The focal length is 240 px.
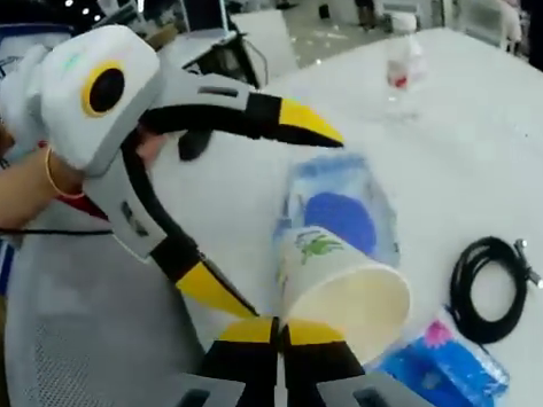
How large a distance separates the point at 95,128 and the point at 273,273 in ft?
0.705

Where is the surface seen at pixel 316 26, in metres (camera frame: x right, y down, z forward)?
(0.741, -3.058, 3.342)

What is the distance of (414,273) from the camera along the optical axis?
0.669ft

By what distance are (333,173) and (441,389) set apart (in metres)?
0.261

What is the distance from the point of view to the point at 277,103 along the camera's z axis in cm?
14.4

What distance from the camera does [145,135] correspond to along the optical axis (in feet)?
0.499

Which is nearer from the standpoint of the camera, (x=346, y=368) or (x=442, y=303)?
(x=346, y=368)

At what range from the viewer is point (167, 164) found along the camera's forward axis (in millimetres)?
458

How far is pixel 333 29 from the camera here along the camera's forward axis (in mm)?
3088

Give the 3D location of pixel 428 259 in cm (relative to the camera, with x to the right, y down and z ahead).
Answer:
(16.0, 5.7, 20.7)

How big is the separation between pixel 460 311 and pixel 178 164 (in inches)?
19.12

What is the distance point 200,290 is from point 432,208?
0.839ft

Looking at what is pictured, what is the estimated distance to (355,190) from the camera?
0.886 feet

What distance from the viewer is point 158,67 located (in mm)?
114

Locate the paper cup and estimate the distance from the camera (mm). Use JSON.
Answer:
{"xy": [340, 286], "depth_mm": 97}

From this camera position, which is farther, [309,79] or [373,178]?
[309,79]

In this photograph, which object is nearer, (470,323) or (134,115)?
(134,115)

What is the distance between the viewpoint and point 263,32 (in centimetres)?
162.9
